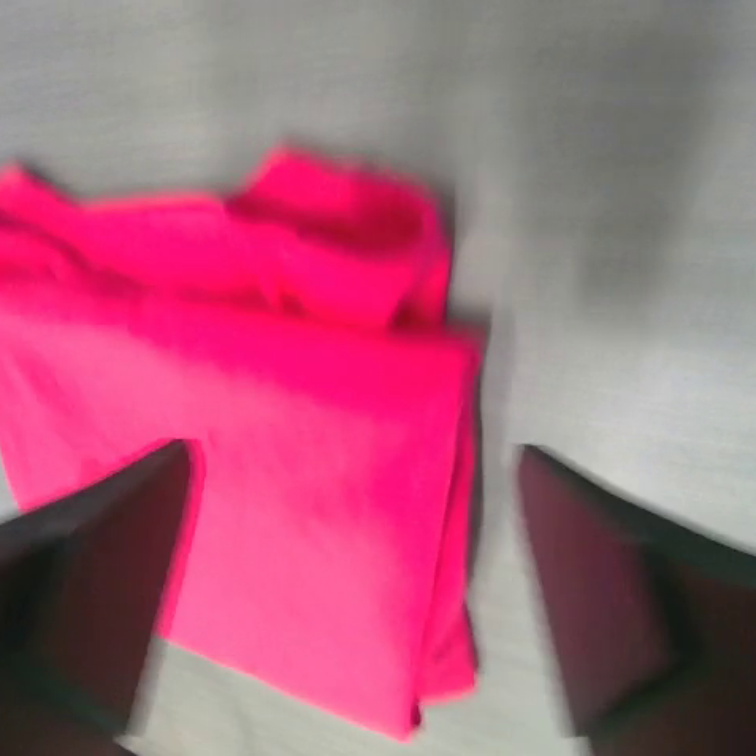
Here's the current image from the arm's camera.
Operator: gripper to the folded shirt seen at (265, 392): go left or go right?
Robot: Left for the folded shirt seen at (265, 392).
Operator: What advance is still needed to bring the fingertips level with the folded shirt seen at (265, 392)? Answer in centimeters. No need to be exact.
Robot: 6 cm more.
